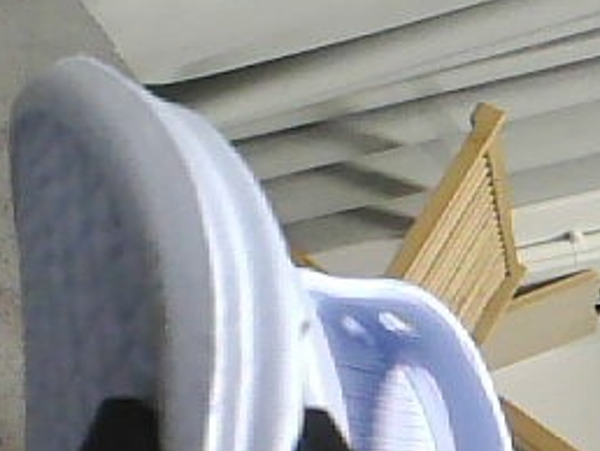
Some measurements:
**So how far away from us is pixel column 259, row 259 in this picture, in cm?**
11.1cm

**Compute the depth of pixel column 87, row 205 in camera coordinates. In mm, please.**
126mm

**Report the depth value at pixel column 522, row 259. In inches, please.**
55.2in

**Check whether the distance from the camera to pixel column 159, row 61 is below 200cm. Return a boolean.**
true

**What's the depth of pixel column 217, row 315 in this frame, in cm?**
10.4cm

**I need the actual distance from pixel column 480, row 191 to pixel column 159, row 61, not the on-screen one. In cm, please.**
33.0cm

